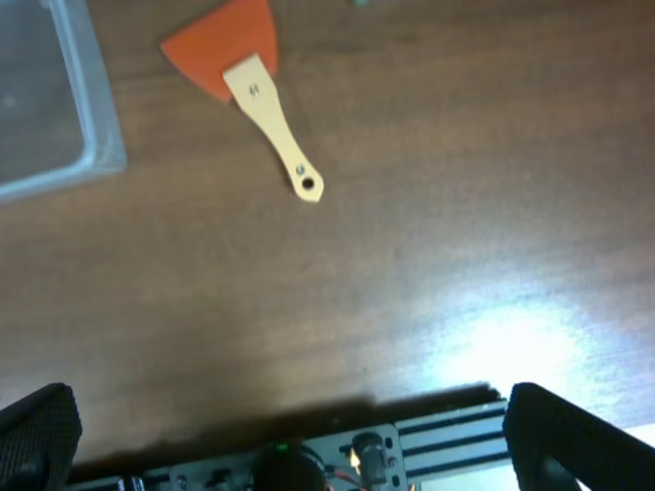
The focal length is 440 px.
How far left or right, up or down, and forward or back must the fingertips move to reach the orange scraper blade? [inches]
Roughly 1.8 inches to the left, 3.0 inches up and 13.3 inches forward.
